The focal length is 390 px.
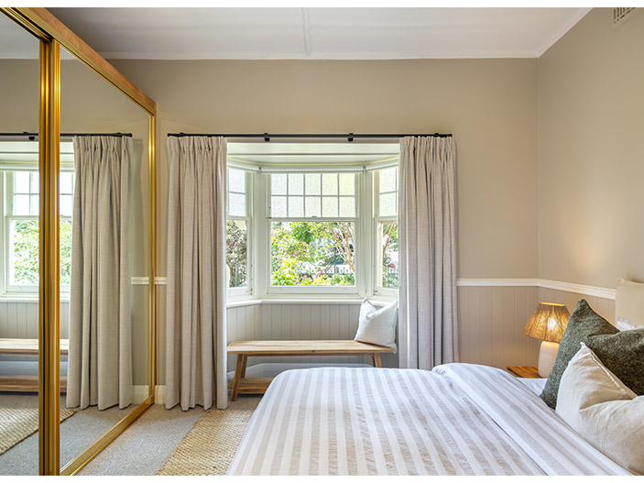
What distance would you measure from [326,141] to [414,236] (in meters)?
1.03

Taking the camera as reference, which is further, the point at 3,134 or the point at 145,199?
the point at 145,199

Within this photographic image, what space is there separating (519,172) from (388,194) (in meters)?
1.15

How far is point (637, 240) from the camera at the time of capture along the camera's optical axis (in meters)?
2.13

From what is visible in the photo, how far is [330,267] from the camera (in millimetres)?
3973

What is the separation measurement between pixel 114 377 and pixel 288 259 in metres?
1.91

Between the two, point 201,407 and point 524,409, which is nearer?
point 524,409

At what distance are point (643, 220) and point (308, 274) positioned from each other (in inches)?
105

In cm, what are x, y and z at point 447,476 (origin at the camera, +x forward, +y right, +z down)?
(111, 36, 67)

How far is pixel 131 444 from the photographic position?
246 cm

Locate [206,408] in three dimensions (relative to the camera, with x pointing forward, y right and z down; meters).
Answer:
(2.95, -0.88, 1.28)

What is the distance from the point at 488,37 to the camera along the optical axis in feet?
9.54

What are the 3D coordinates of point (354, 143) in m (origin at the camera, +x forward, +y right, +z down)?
(3.15, 0.26, -0.80)

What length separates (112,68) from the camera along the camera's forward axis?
253 centimetres

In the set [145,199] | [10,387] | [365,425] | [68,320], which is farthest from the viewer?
[145,199]

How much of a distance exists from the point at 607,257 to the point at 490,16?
1.74 metres

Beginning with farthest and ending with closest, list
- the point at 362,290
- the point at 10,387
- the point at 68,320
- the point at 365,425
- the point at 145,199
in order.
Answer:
1. the point at 362,290
2. the point at 145,199
3. the point at 68,320
4. the point at 10,387
5. the point at 365,425

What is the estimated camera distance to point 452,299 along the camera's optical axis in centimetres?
301

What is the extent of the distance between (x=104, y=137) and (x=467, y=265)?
9.10 feet

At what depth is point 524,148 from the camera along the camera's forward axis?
10.3ft

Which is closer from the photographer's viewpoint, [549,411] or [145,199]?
[549,411]

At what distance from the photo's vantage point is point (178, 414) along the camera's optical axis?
289 cm

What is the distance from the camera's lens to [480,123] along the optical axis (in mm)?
3142
